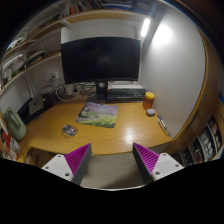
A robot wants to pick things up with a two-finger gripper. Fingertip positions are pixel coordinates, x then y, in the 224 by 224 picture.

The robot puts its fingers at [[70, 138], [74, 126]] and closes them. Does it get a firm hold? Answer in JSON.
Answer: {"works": true}

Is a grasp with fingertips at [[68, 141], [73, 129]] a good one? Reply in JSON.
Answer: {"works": false, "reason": "finger_hits_object"}

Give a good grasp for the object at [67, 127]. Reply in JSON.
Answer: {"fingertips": [[66, 136], [75, 126]]}

